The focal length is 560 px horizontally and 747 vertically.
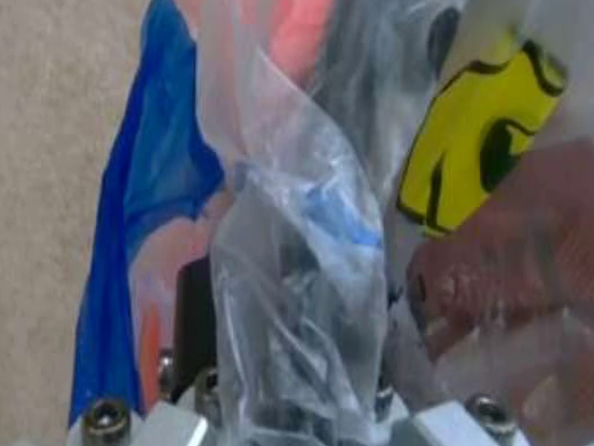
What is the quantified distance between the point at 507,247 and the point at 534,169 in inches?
0.87

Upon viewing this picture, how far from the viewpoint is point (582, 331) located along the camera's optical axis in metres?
0.22

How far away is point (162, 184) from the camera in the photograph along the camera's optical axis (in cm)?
13.7

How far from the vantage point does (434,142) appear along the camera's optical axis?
15.0cm

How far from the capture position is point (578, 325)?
0.22 metres

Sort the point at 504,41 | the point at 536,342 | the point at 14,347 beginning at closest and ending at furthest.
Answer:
the point at 504,41
the point at 536,342
the point at 14,347

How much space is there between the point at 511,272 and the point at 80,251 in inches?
12.10

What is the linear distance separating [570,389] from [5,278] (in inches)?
13.68

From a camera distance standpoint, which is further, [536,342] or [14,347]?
[14,347]

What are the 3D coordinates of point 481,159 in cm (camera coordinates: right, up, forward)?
(4.7, 1.2, 15.7)

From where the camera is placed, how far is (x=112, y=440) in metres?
0.09

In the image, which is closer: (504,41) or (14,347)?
(504,41)

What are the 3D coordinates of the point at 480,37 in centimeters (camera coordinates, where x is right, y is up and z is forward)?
(4.3, 3.4, 14.5)

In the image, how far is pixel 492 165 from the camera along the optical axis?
0.16 meters

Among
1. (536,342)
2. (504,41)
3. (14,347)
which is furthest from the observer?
(14,347)

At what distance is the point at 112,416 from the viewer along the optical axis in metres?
0.09

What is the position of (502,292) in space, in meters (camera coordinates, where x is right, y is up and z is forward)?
(0.073, -0.019, 0.216)

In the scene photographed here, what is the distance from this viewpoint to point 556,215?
0.707 feet

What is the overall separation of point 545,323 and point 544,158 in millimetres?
45

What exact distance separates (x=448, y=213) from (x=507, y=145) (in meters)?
0.02

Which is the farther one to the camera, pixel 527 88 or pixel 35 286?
pixel 35 286

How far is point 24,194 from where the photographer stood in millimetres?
396

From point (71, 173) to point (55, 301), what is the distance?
0.08m
